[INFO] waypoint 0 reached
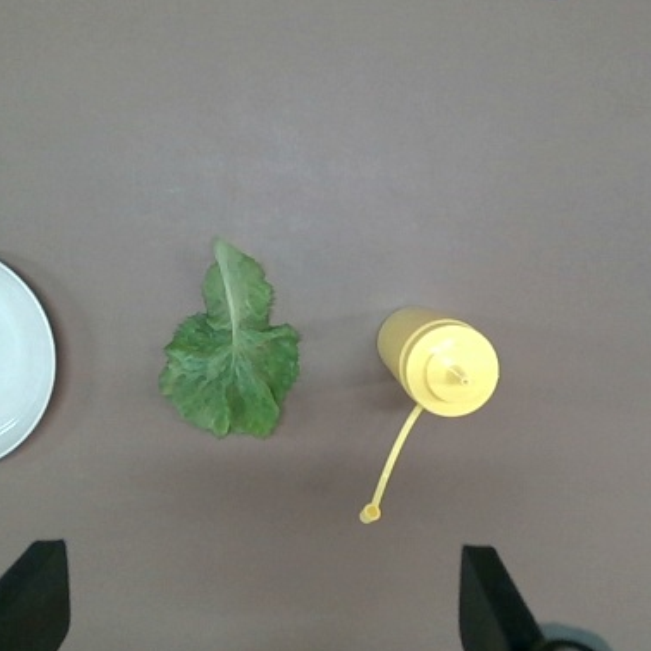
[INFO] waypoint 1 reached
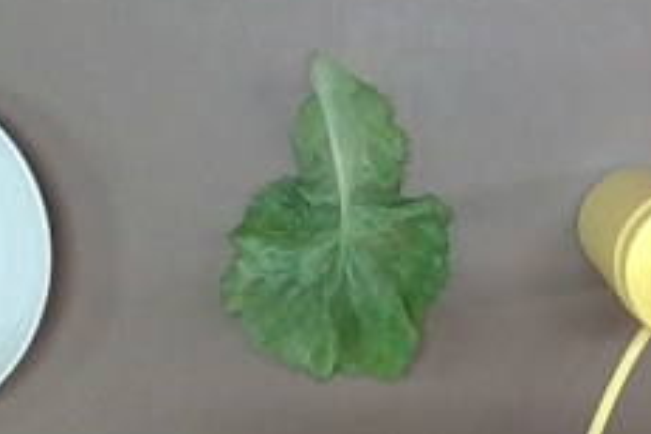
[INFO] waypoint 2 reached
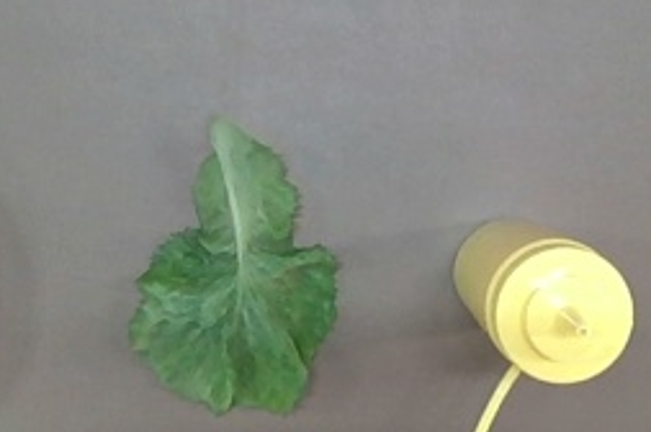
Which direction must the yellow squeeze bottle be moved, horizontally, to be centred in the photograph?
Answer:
left
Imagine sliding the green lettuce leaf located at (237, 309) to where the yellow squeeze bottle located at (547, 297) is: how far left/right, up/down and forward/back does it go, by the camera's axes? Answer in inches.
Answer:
right 6 inches, up 1 inch and back 6 inches
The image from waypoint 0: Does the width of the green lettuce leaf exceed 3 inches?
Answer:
yep
